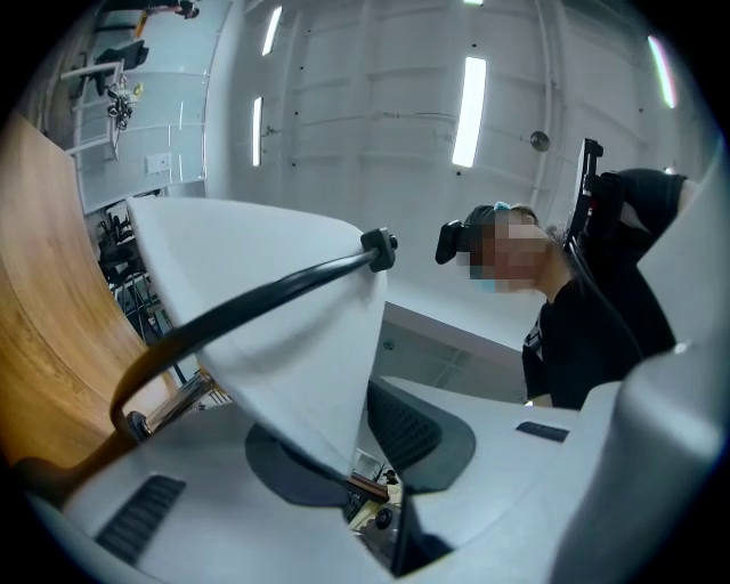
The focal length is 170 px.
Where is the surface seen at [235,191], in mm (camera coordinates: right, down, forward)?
(-3047, -2398, 3168)

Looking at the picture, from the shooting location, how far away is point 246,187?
10.760ft

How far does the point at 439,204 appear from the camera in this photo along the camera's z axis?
2175 millimetres

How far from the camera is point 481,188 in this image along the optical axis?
71.08 inches

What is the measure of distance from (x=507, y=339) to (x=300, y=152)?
4225 millimetres

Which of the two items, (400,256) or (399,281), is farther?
(400,256)

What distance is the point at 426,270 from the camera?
8.194 ft

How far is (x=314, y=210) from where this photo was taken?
311.1 centimetres

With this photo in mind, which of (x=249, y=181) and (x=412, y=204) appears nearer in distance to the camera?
(x=412, y=204)

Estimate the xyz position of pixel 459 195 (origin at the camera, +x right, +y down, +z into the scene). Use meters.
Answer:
(1.292, -1.319, 1.997)

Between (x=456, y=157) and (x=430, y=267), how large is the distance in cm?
153.0

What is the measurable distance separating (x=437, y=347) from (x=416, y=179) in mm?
2732

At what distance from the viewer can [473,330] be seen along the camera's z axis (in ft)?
4.360

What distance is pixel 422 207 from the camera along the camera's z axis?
2.299 metres

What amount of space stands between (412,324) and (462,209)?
1802 mm

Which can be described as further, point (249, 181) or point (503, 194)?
point (249, 181)

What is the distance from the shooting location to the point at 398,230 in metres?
2.616
